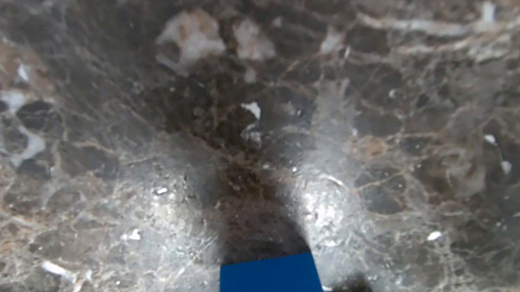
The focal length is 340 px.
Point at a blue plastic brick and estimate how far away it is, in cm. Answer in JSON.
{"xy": [277, 281], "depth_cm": 10.7}
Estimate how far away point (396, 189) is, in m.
0.107
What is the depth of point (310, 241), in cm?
11.3
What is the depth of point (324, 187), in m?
0.105
